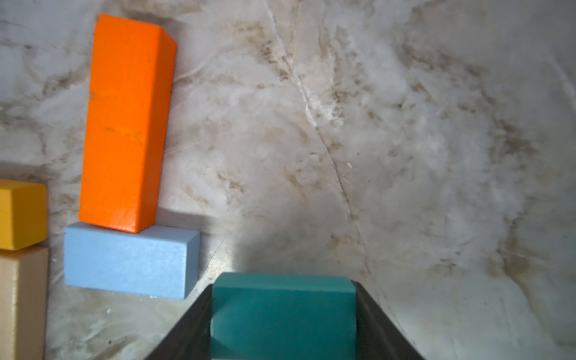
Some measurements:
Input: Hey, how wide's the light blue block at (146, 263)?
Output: Around 28mm.
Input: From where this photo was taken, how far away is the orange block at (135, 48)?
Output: Around 88mm.
